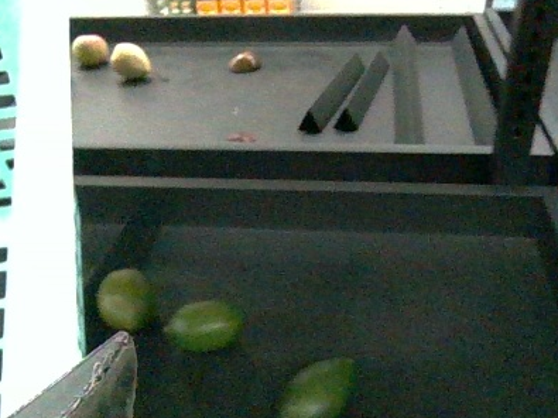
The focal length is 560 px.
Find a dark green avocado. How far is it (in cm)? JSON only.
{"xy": [317, 396], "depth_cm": 54.8}
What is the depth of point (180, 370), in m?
0.594
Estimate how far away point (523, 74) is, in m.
0.712
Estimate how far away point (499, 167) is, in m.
0.796
